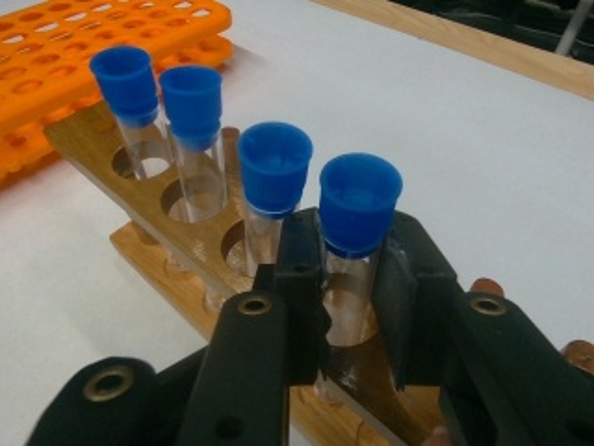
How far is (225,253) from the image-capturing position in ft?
0.41

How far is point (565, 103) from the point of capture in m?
0.30

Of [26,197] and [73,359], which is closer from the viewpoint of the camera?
[73,359]

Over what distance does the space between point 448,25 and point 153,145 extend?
41.5 cm

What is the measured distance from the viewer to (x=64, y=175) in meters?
0.27

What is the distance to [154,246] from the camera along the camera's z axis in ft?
0.69

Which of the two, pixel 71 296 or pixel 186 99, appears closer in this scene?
pixel 186 99

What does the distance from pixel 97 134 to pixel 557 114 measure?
0.31 m

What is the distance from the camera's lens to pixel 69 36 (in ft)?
0.96

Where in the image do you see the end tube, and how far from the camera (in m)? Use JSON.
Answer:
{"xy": [357, 231], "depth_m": 0.067}

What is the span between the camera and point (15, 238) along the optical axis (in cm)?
23.5

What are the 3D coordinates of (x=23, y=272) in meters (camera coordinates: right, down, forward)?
(-0.148, 0.027, 0.220)

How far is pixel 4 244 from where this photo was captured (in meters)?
0.23

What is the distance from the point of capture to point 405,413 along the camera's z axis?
0.08 meters

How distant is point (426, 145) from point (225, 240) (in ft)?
0.65

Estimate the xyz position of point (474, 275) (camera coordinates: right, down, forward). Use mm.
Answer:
(94, 28, 210)

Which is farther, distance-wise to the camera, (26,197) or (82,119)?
(26,197)

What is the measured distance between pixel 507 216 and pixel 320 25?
0.27m
